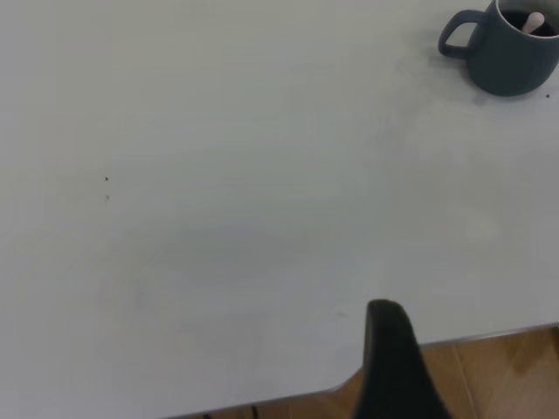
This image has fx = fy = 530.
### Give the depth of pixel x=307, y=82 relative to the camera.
Roughly 595 mm from the viewpoint.

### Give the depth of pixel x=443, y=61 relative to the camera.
Roughly 612 mm from the viewpoint.

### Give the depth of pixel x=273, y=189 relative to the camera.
Roughly 534 mm from the viewpoint.

